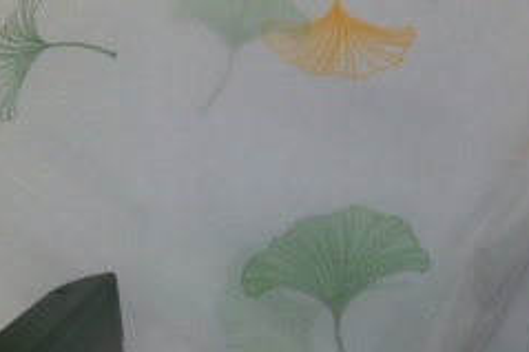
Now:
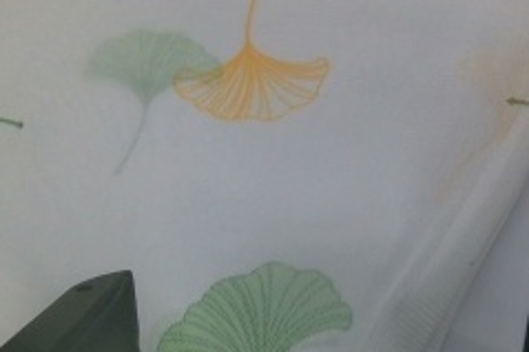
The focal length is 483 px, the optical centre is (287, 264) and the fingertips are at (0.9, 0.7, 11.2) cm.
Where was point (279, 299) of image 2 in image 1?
[361, 240]
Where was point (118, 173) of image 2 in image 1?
[205, 112]
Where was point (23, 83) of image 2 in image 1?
[115, 15]
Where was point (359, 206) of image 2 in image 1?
[439, 164]
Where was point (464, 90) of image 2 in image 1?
out of view
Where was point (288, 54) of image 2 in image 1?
[376, 19]
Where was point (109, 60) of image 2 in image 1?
[199, 5]
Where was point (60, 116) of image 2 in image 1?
[152, 51]
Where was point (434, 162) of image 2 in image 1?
[513, 131]
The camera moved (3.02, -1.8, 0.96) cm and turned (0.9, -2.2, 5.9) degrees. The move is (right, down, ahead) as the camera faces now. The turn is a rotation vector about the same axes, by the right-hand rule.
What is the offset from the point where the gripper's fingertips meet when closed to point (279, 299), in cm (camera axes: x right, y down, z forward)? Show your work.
Match in image 1: (361, 240)
Lens distortion: small
Without the rotation = (361, 240) rotated by (-0.9, 2.2, -5.9) degrees = (378, 239)
Parallax in x = 378 - 279 = 99 px
Pixels from centre = 378 - 287 = 91 px
Depth = (focal length × move right - pixels from centre × move ahead) / parallax = (483 × 3.02 - 91 × 0.96) / 99 = (1458.66 - 87.36) / 99 = 1371.3 / 99 = 13.9 cm
Right of the camera = (x - centre x) × depth / focal length = (279 - 287) × 13.9 / 483 = -0.2 cm
Down from the camera = (y - centre y) × depth / focal length = (299 - 264) × 13.9 / 483 = 1.0 cm
From the fingertips = (right, down, depth) - fingertips = (-0.2, 1.0, 13.9) - (0.9, 0.7, 11.2) = (-1.1, 0.3, 2.7) cm
If I closed now, would that point be between the fingertips? no
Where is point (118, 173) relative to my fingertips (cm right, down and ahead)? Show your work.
Match in image 1: (205, 112)
Lens distortion: small
Without the rotation = (205, 112) rotated by (-0.9, 2.2, -5.9) degrees = (210, 129)
Parallax in x = 210 - 118 = 92 px
Pixels from centre = 210 - 287 = -77 px
Depth = (focal length × move right - pixels from centre × move ahead) / parallax = (483 × 3.02 - (-77) × 0.96) / 92 = (1458.66 - (-73.92)) / 92 = 1532.58 / 92 = 16.7 cm
Right of the camera = (x - centre x) × depth / focal length = (118 - 287) × 16.7 / 483 = -5.8 cm
Down from the camera = (y - centre y) × depth / focal length = (173 - 264) × 16.7 / 483 = -3.1 cm
From the fingertips = (right, down, depth) - fingertips = (-5.8, -3.1, 16.7) - (0.9, 0.7, 11.2) = (-6.7, -3.8, 5.5) cm
If I closed now, would that point be between the fingertips? no
